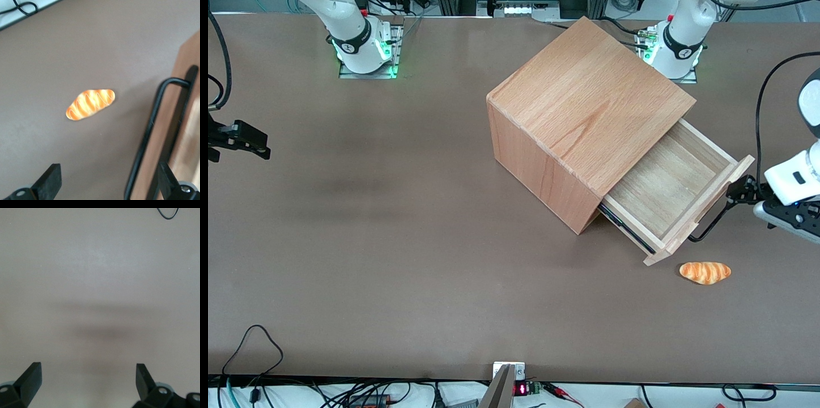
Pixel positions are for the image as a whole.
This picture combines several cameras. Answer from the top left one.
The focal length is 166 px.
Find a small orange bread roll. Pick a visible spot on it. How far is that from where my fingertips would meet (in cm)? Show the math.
Where the fingertips would meet: pixel (108, 157), depth ~ 16.3 cm
Small orange bread roll: pixel (90, 103), depth ~ 41.3 cm
Forward = object depth - fingertip depth = 41.3 - 16.3 = 25.0 cm
Right of the fingertips ~ -6.4 cm
Down from the fingertips ~ -5.5 cm
Straight-line distance = sqrt(forward**2 + right**2 + down**2) = sqrt(25.0**2 + (-6.4)**2 + (-5.5)**2) = 26.4 cm
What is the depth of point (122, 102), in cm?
44.6
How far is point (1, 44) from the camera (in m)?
0.438
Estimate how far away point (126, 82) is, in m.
0.445
